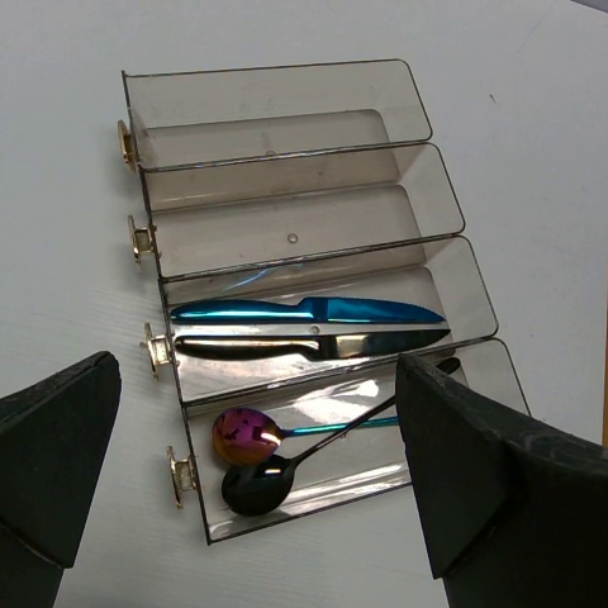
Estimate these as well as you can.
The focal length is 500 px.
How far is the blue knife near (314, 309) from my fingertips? ~242 mm
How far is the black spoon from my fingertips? ~198 mm
